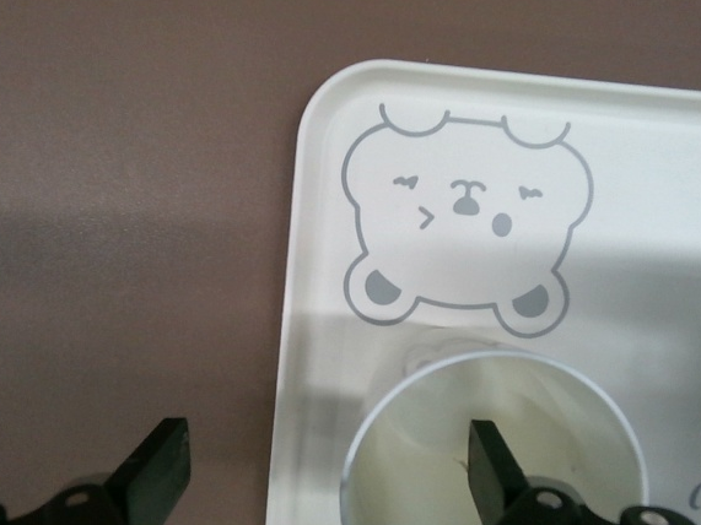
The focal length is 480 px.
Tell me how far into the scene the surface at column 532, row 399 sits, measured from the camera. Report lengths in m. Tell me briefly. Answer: Around 0.185 metres.
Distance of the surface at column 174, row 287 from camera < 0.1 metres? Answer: No.
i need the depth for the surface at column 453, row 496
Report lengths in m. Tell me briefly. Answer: Around 0.189 metres.
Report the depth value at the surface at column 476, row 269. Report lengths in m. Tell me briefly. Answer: Depth: 0.197 metres.
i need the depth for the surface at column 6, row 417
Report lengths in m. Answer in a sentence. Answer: I'd say 0.204 metres.
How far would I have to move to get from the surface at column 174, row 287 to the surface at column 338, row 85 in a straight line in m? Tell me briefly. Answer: Looks like 0.106 metres.
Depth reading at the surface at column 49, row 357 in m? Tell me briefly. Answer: Somewhere near 0.203 metres.
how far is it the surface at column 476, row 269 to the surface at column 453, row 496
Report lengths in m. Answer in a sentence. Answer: It comes to 0.092 metres.
